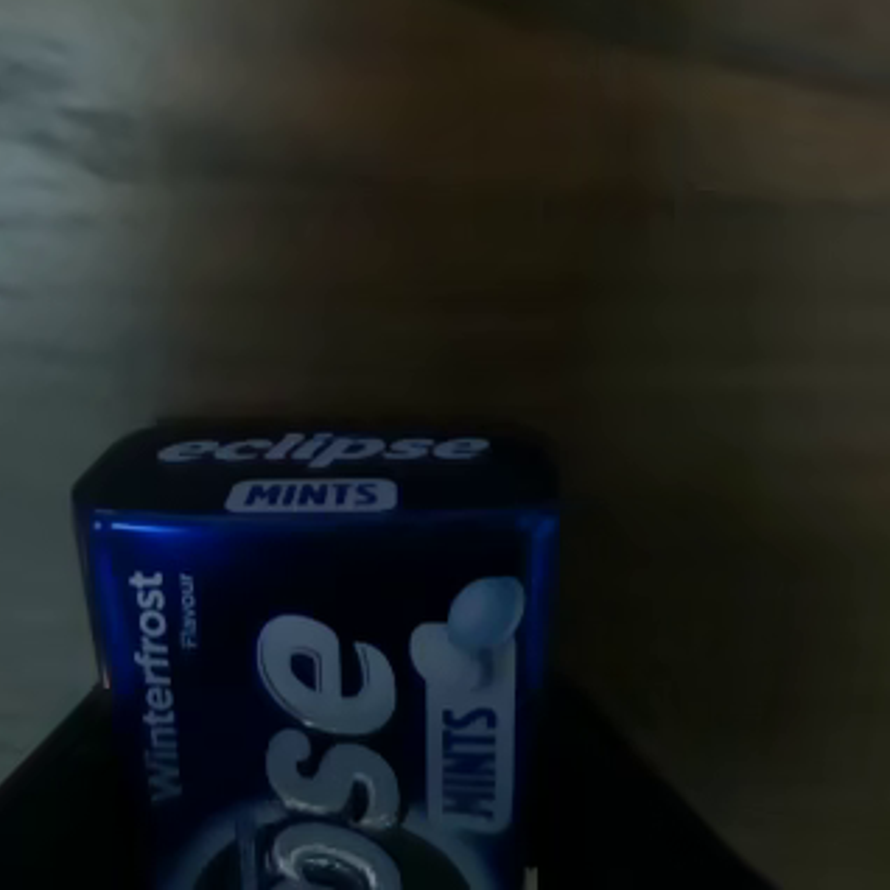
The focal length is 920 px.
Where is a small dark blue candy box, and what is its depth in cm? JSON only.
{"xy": [320, 555], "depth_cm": 6.9}
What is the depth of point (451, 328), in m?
0.092
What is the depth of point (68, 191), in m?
0.088
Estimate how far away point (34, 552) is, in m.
0.098
